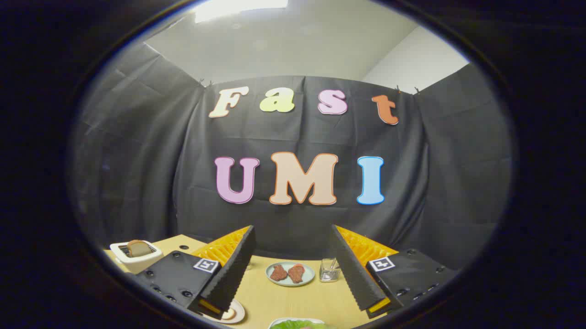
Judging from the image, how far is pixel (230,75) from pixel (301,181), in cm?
195.1
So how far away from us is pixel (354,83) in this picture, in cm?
87.6
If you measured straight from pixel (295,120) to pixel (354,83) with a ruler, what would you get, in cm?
59.3
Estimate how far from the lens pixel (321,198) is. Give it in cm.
76.7
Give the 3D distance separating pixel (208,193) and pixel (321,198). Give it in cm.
67.2
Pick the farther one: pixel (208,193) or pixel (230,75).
pixel (230,75)
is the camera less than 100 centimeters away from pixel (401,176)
yes
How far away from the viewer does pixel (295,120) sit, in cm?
84.1
